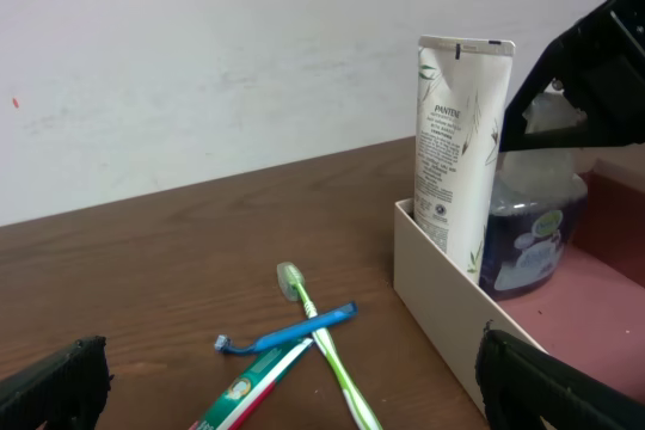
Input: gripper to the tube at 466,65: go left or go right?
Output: Should be right.
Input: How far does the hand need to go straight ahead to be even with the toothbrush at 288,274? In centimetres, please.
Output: About 23.7cm.
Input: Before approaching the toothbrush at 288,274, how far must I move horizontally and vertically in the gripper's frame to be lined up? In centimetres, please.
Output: Move the gripper 0.3cm right and 14.0cm down.
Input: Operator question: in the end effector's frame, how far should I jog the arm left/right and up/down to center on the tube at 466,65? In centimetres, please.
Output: In gripper coordinates, pointing the fingers straight at the tube at 466,65 calls for a shift of 10.6cm right and 5.2cm up.
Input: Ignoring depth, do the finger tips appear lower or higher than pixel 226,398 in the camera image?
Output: In the camera image, the finger tips appear higher than pixel 226,398.
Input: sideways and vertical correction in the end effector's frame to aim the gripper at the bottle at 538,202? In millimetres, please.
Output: It's 180mm right and 39mm down in the gripper's frame.
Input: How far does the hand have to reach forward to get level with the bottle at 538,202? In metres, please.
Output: Still 0.180m.
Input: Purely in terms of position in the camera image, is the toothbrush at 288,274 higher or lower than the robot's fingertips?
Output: The toothbrush at 288,274 is higher in the camera image.
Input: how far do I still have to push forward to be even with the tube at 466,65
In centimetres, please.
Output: About 16.9cm.
